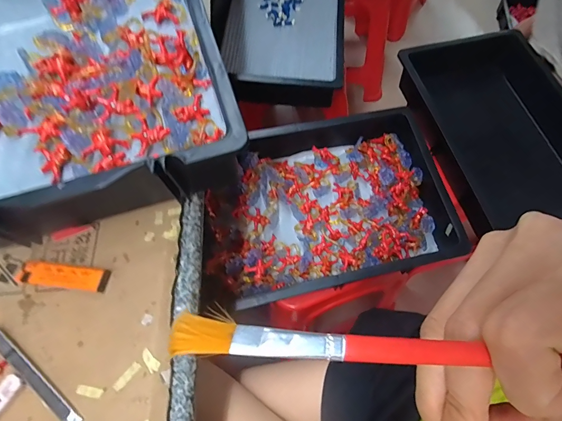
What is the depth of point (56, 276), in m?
0.33
